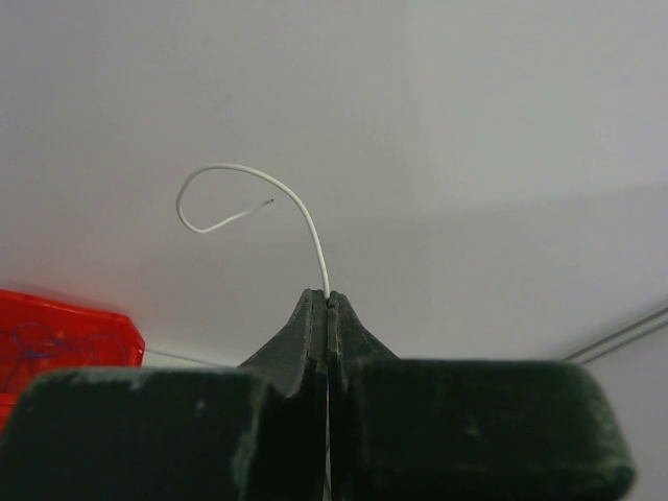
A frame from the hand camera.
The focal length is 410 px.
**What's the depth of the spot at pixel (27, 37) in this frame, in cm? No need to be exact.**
29

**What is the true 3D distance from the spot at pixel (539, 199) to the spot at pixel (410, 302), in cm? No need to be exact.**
22

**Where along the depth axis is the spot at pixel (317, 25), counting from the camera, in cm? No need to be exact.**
31

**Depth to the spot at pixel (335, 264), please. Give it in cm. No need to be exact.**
51

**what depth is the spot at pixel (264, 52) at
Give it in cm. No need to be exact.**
32

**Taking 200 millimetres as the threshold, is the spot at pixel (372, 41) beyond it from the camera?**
Yep

